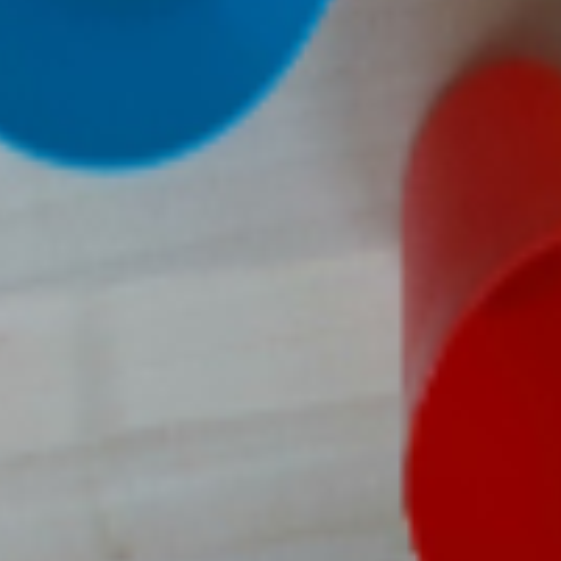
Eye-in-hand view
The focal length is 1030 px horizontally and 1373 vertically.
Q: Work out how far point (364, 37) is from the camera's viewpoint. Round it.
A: It's about 25 cm away.
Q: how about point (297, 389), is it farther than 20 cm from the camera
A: Yes.
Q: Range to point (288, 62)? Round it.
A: Approximately 20 cm.
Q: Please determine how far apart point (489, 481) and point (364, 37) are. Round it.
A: It's about 8 cm.
